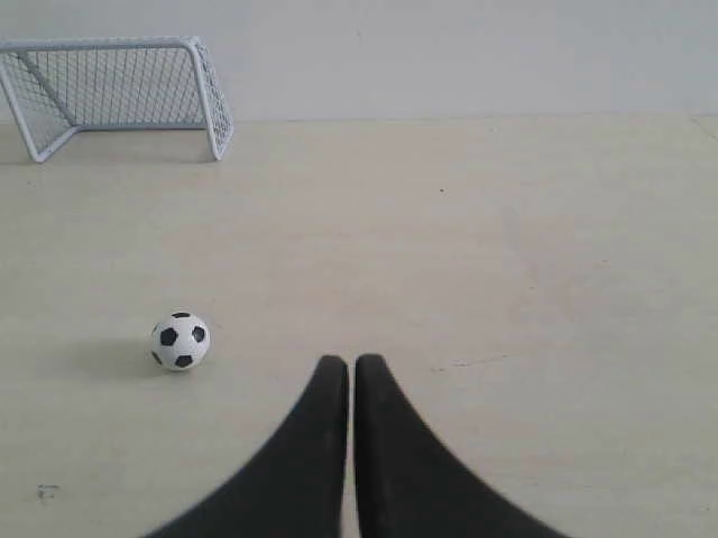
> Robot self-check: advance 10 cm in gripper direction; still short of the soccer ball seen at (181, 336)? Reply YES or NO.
YES.
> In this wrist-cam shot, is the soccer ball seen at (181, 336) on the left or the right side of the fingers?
Left.
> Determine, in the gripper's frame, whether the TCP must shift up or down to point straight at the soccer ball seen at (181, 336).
Down.
